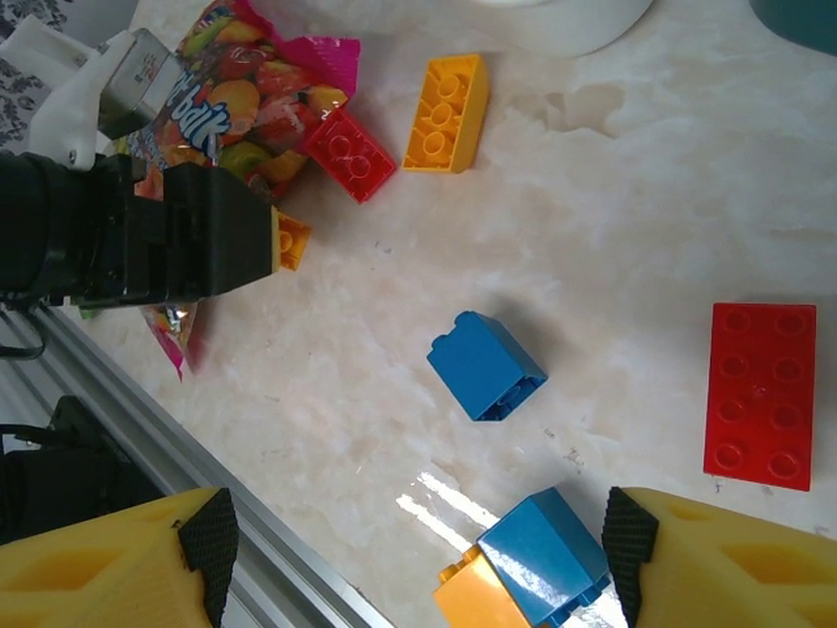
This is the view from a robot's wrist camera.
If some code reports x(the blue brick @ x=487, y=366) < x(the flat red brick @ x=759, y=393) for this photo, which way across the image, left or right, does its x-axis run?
Right
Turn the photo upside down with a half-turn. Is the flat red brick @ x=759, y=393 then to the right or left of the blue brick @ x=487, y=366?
Left
